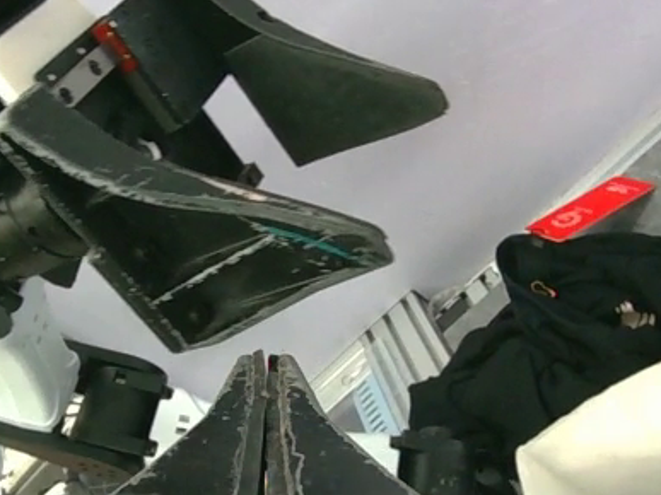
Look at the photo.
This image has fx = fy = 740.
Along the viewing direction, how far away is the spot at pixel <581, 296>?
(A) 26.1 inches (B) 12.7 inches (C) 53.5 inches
A
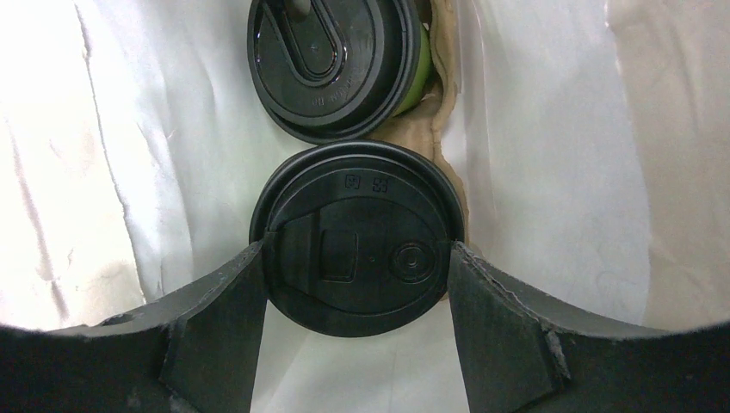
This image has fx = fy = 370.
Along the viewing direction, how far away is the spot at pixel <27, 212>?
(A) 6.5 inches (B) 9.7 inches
B
